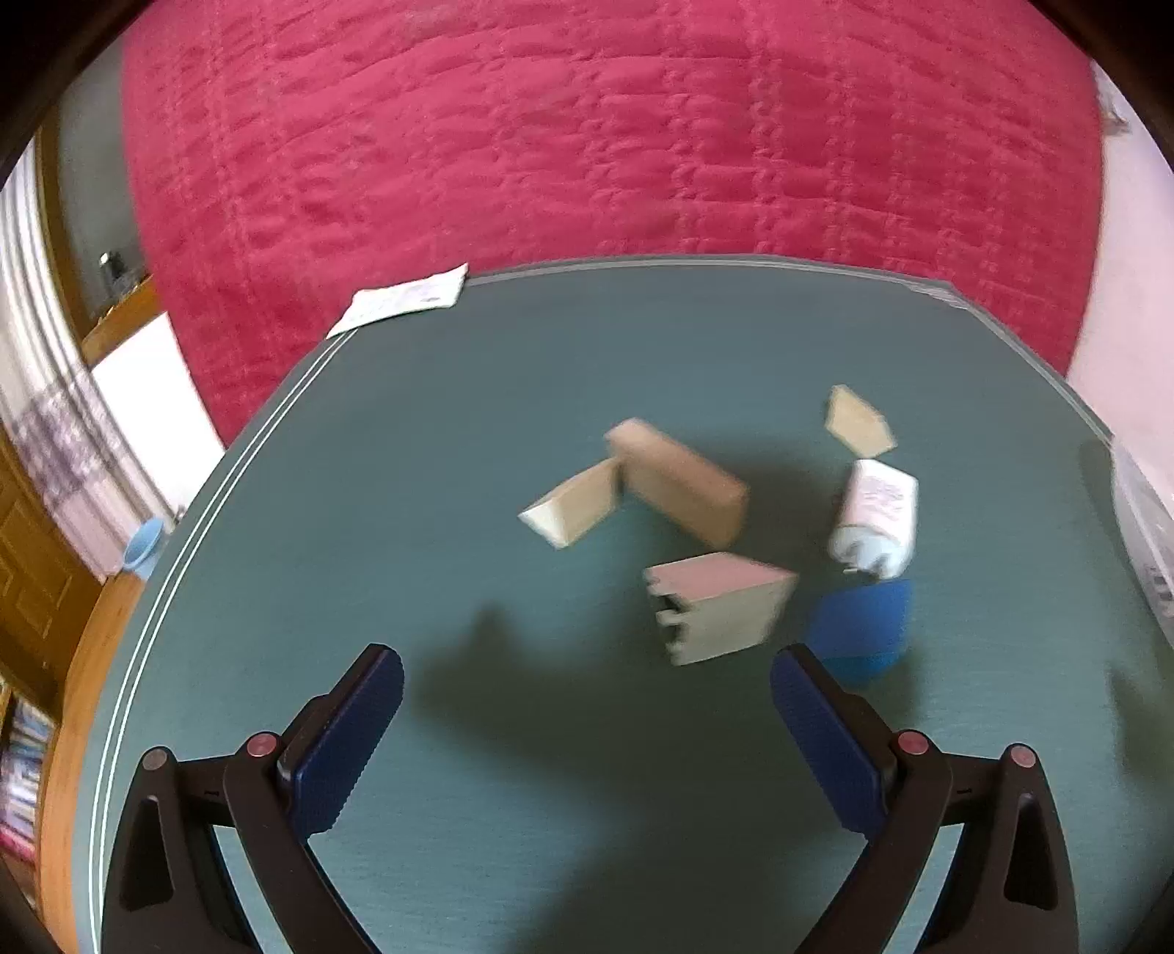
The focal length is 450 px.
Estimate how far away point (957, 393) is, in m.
0.234
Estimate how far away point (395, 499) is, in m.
0.208
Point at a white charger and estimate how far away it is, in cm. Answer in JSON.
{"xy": [878, 518], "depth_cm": 14.3}
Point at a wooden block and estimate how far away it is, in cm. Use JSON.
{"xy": [703, 498], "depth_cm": 15.3}
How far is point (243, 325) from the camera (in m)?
0.489
